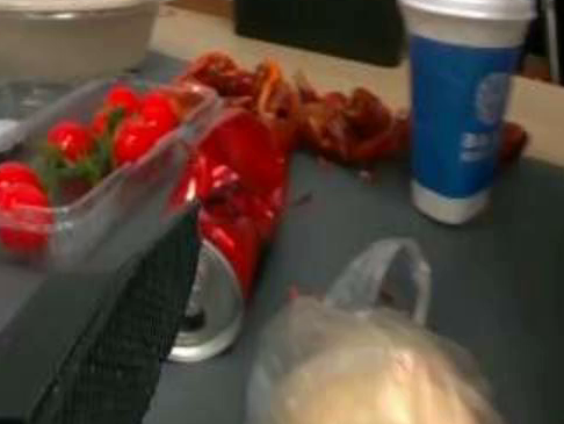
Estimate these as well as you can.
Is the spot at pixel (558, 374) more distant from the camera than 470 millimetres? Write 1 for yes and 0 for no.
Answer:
0
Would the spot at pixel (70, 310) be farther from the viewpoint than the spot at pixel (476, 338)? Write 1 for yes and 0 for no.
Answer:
0
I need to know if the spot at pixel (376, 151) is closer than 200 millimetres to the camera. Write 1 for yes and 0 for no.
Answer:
0
